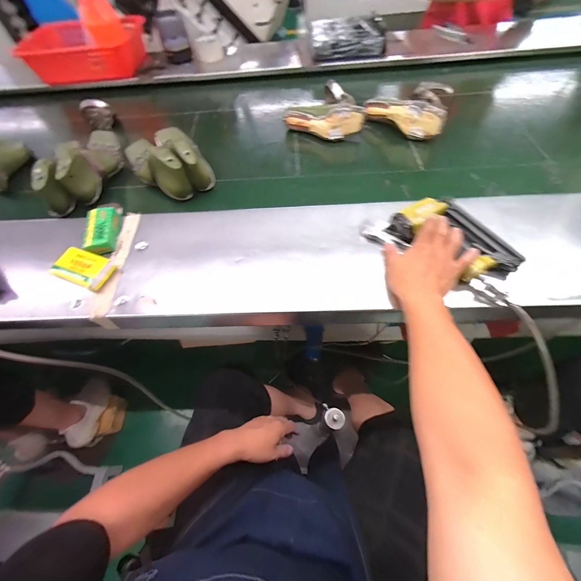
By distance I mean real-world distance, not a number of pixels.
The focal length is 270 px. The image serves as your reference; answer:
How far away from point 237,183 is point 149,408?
100.8 cm

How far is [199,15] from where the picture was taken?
1.099 metres

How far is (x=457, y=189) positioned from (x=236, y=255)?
543mm

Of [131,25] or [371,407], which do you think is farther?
[131,25]

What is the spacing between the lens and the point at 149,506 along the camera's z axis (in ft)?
1.252

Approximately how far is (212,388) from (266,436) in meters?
0.172

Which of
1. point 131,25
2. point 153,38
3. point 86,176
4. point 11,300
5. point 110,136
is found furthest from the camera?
point 153,38

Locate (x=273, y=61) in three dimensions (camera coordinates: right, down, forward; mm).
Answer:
(-76, -1030, 1214)

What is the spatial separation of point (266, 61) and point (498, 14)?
942 mm

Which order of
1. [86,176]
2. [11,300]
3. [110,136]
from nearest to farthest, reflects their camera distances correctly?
[11,300] → [86,176] → [110,136]

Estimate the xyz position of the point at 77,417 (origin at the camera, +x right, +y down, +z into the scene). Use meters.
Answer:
(-0.758, 0.452, 0.961)

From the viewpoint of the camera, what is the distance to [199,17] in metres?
1.102

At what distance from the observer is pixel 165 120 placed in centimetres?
105.3

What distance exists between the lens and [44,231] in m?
0.650

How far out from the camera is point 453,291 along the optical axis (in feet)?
1.544

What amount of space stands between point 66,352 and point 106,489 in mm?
960

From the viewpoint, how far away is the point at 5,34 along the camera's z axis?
119.9 centimetres

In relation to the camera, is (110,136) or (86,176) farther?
(110,136)

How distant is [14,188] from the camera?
29.79 inches

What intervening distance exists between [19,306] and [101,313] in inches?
8.43

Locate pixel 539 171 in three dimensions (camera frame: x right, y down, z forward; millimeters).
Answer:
(585, -279, 635)

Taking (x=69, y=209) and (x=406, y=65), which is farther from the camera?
(x=406, y=65)

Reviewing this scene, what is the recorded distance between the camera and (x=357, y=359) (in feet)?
3.309
